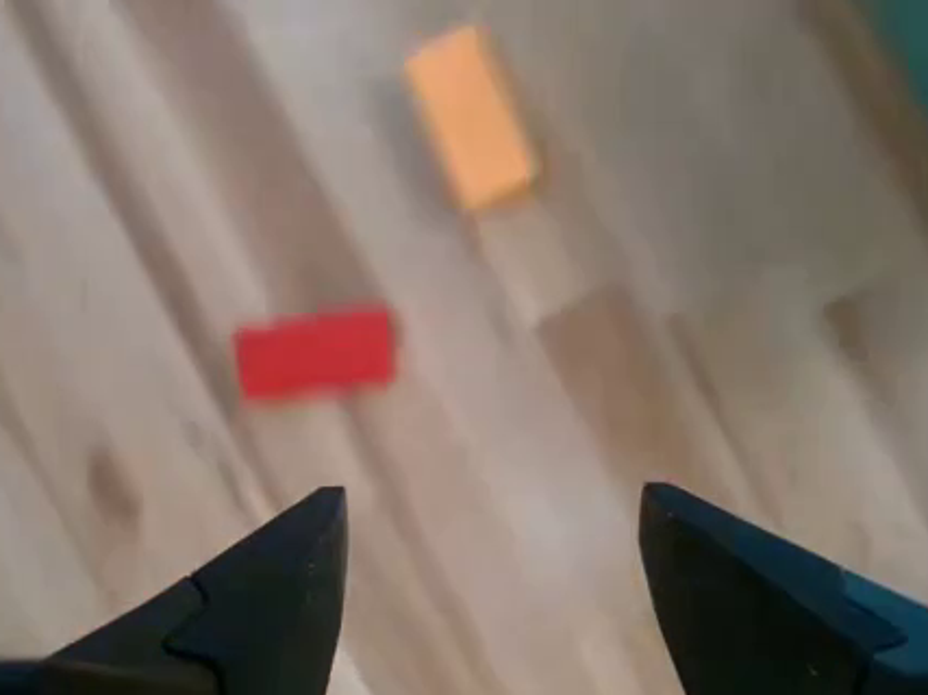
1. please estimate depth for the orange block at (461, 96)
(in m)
0.254m
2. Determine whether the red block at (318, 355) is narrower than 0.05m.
yes
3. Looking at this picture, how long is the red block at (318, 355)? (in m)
0.068m
